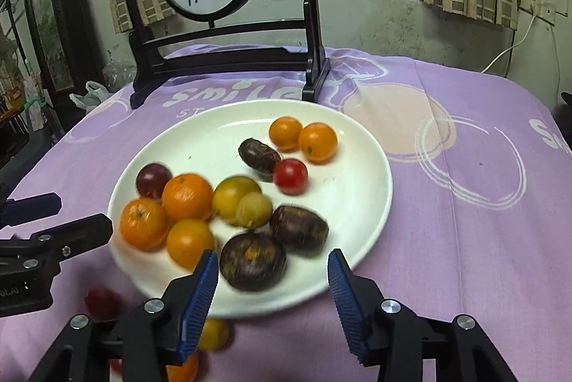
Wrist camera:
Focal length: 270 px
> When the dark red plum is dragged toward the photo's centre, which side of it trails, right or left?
left
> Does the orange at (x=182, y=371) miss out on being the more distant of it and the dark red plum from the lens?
yes
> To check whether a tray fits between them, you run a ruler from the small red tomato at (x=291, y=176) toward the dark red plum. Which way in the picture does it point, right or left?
left
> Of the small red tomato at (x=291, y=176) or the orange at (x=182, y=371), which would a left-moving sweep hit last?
the orange
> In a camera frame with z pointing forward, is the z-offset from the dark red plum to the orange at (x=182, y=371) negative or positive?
negative
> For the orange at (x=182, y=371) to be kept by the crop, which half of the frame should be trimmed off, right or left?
right
